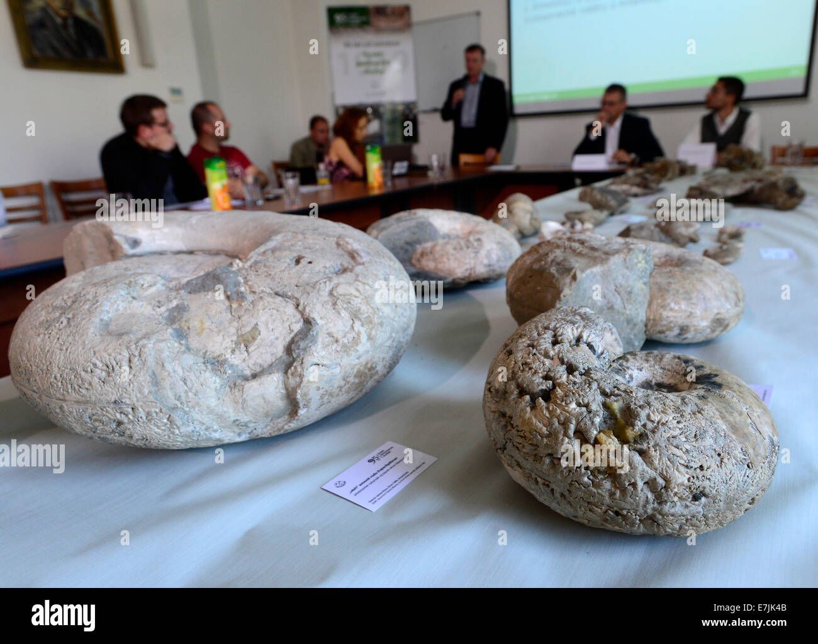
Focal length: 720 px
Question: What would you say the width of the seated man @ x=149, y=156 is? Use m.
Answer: 0.41

